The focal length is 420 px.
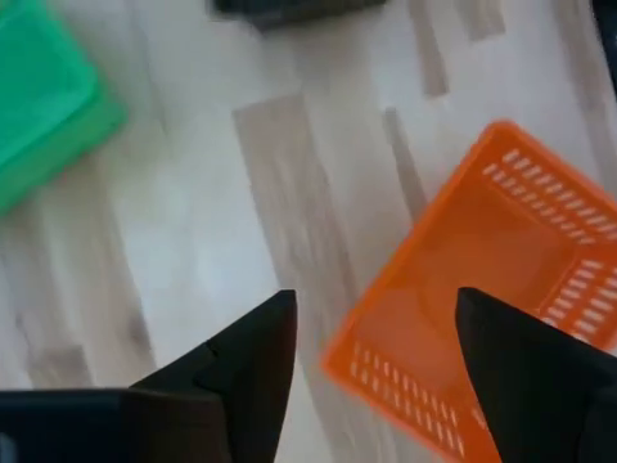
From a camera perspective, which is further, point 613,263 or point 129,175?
point 129,175

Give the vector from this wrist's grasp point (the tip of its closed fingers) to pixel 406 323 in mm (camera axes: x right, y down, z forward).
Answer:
(45, 38, 151)

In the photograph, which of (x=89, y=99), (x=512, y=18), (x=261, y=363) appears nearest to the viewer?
(x=261, y=363)

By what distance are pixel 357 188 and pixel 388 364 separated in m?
0.11

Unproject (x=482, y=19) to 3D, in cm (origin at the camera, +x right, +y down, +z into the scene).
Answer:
(11.0, -13.3, 25.5)

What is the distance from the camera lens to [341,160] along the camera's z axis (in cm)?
26.1

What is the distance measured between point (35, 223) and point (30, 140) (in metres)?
0.08

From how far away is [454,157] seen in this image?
25.7 cm

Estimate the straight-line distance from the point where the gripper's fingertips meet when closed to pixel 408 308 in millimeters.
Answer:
160

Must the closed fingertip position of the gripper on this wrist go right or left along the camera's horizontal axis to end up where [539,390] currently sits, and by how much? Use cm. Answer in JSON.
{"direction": "right", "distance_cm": 2.1}

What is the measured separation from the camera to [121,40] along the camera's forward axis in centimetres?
26.9

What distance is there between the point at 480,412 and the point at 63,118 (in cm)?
28.1

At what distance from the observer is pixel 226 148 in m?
0.27

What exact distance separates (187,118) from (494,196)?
19.9 centimetres

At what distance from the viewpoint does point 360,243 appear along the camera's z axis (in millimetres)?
261

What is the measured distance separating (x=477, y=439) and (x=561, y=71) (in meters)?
0.23

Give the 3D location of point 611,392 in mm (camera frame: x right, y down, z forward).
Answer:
(41, 22, 53)

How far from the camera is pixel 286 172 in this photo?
0.26 metres

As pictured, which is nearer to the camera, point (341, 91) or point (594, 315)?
point (594, 315)

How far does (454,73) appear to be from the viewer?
25.7 cm

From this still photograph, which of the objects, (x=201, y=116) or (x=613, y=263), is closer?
(x=613, y=263)

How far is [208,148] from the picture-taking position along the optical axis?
0.872ft

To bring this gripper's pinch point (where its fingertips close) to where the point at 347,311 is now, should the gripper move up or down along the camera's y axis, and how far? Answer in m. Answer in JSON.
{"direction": "down", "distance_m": 0.031}

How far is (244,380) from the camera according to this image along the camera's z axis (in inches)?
2.55

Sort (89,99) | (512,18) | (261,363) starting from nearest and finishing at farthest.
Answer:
(261,363)
(89,99)
(512,18)

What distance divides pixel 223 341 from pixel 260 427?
0.054 feet

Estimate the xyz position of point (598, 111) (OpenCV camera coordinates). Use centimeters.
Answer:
(18.5, -7.7, 25.1)
